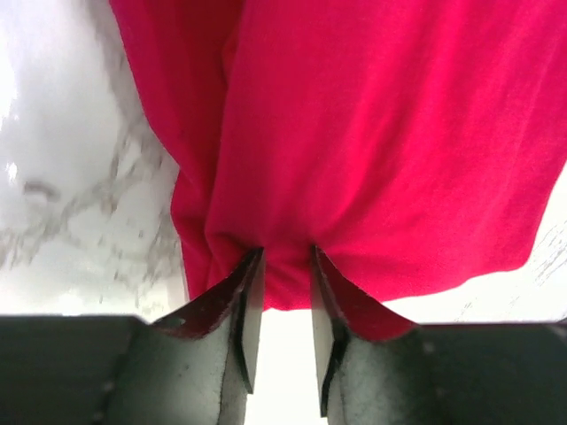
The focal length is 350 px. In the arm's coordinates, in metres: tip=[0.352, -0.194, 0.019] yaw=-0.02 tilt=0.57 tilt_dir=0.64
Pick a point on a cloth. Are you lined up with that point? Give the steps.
Cloth: pixel (388, 135)
Spot straight below the gripper: (283, 255)
Offset right in the image ≈ 0.048 m
Offset up in the image ≈ 0.047 m
Image right, in the arm's axes = (cos(yaw), sin(yaw)) = (cos(-0.02), sin(-0.02)) = (1.000, -0.020)
Image up, in the arm's axes = (-sin(yaw), cos(yaw)) = (0.020, 1.000)
Move = offset right × image right + offset up × image up = 0.048 × (1.000, -0.020) + 0.047 × (0.020, 1.000) = (0.049, 0.046) m
Target = tip + move = (0.352, -0.194) + (0.049, 0.046) = (0.401, -0.148) m
Length of the move = √(0.049² + 0.046²) = 0.067 m
Lined up (within 0.02 m)? 0.067 ≥ 0.02, so no
